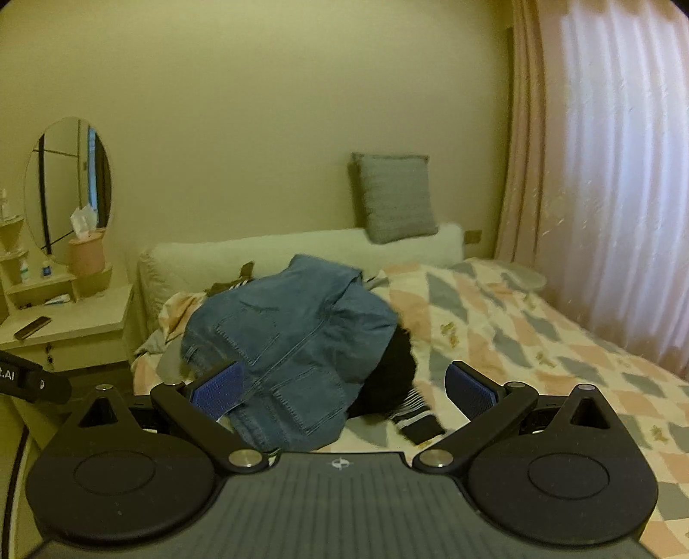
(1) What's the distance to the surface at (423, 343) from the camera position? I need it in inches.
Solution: 34.6
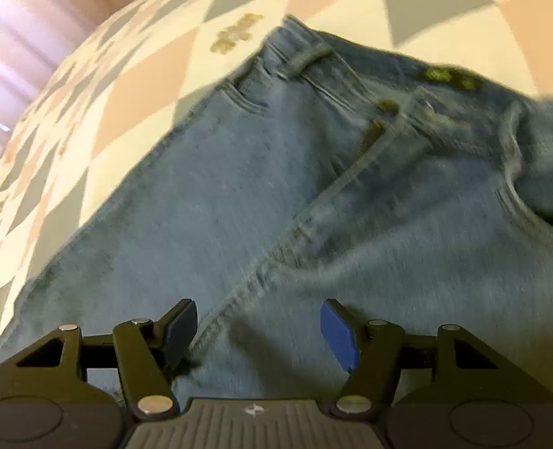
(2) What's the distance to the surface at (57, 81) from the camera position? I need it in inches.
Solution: 32.8
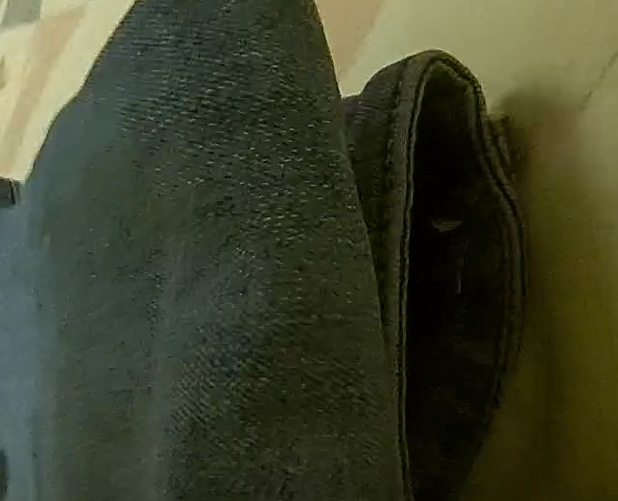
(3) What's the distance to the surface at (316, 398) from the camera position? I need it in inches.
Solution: 3.3
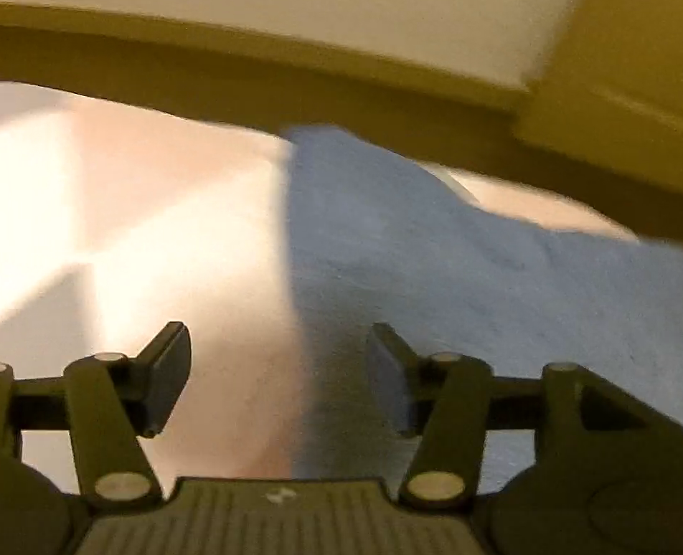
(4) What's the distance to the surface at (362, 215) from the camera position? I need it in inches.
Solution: 10.1
